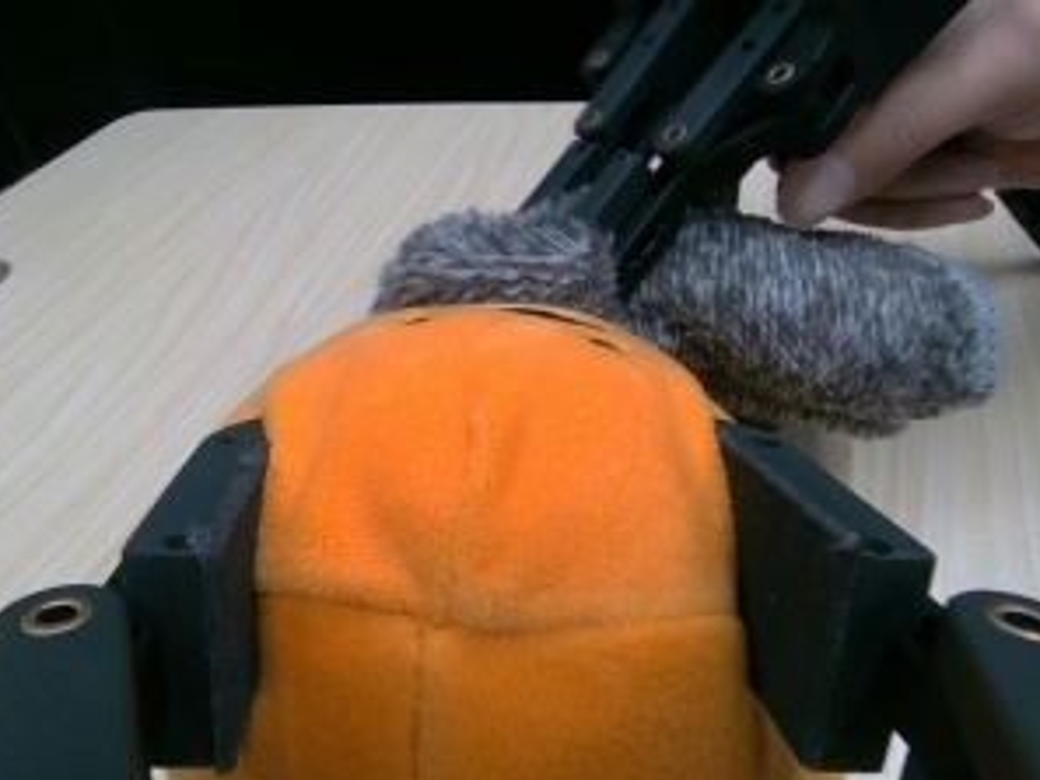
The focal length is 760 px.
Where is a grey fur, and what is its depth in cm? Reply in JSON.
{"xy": [803, 323], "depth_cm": 16.2}
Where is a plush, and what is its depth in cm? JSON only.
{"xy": [484, 508], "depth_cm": 8.2}
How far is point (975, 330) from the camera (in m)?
0.154
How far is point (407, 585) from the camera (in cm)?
8.0
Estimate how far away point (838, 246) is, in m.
0.168
